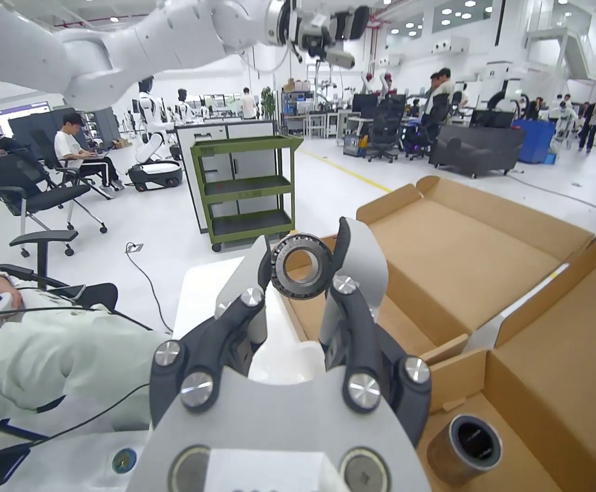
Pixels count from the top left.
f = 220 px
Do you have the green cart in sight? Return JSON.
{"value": true}
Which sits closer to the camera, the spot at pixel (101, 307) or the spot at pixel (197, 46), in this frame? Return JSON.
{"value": "spot at pixel (197, 46)"}
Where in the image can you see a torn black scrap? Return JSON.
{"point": null}
